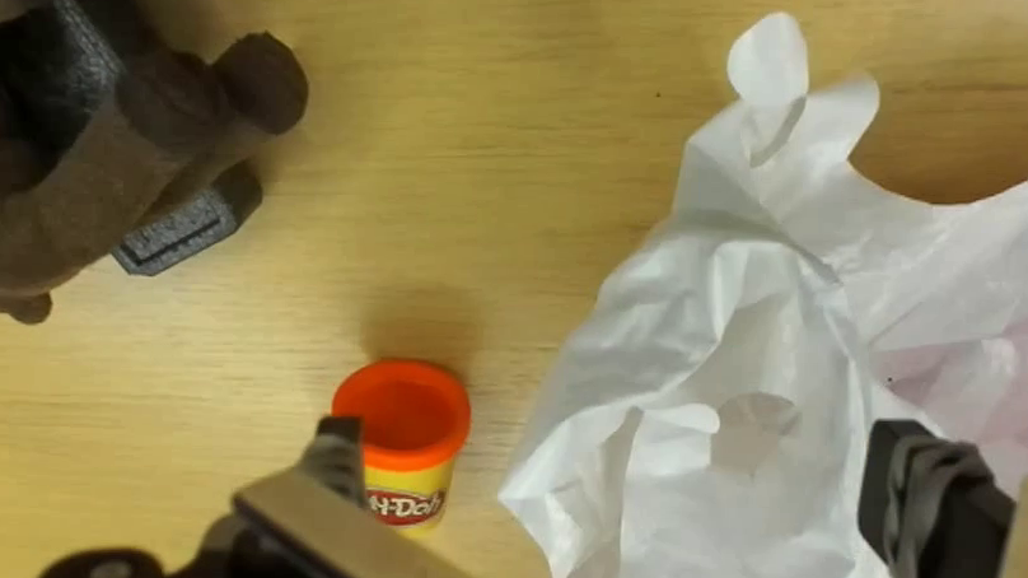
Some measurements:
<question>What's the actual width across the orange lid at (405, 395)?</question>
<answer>Something like 5.0 centimeters.</answer>
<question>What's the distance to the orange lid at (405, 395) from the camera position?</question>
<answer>Roughly 35.3 centimeters.</answer>
